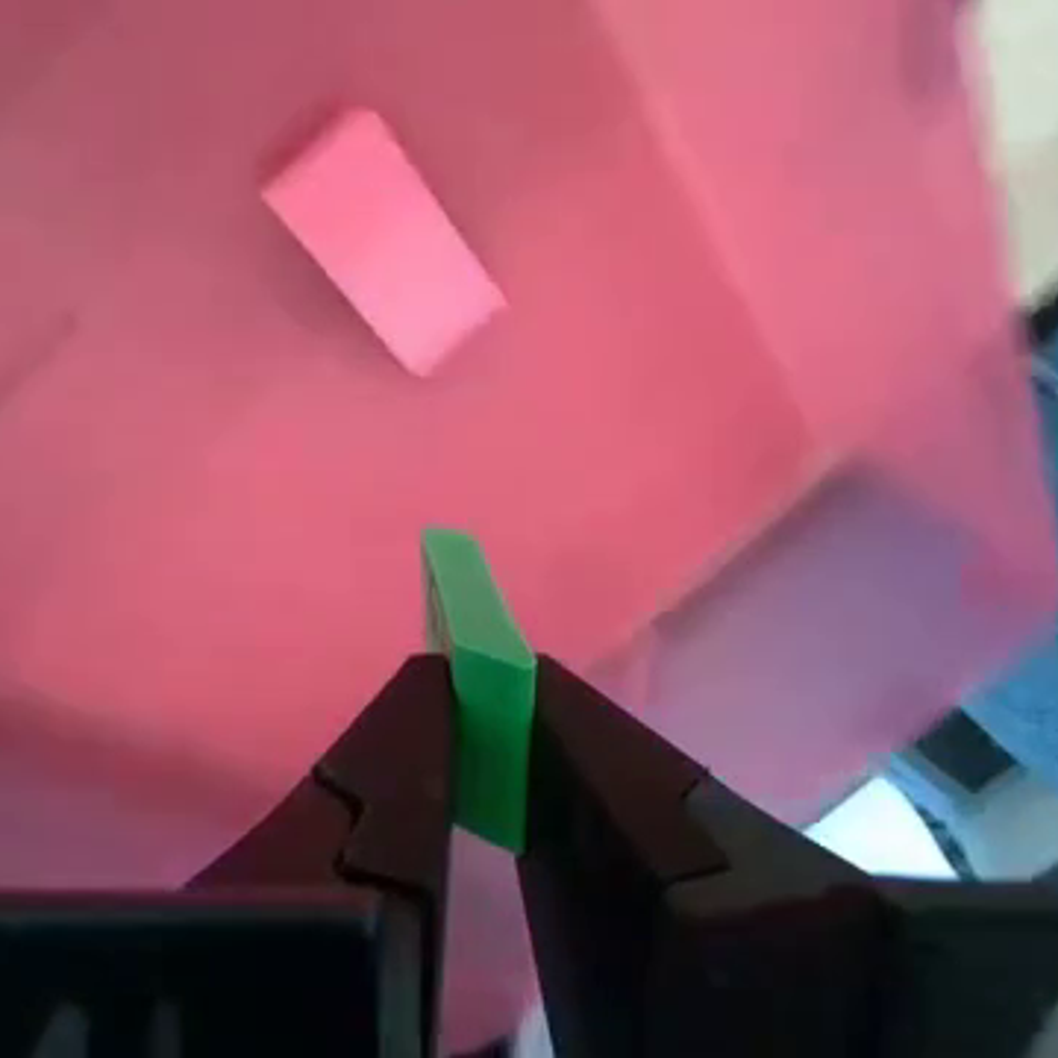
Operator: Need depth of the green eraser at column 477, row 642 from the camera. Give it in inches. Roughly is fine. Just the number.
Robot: 4
